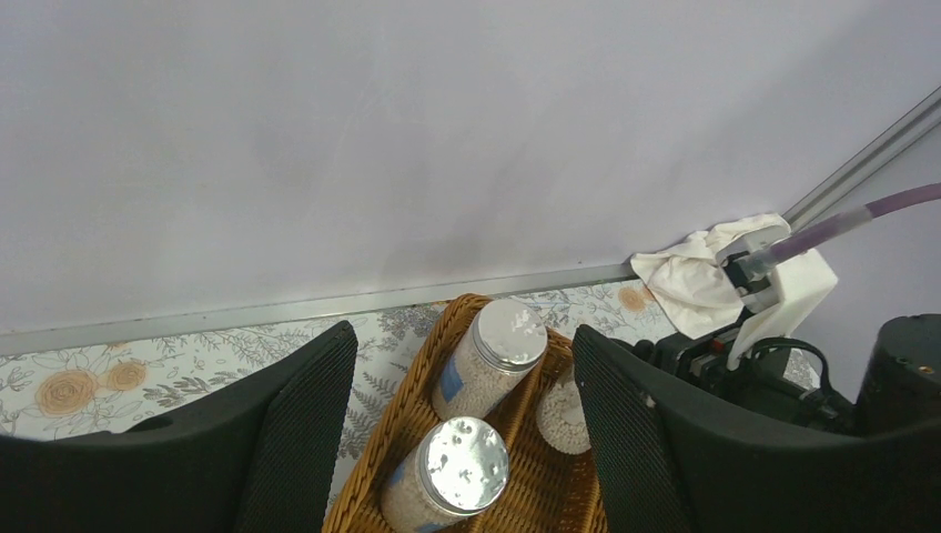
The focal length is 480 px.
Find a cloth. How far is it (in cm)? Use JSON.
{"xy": [690, 288], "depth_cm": 67.2}
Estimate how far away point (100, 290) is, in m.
0.403
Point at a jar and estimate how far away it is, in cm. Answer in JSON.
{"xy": [501, 347], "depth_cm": 35.0}
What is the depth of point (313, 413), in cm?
10.8
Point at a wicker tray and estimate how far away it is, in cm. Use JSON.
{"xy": [550, 500], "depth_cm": 45.4}
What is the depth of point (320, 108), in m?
0.323
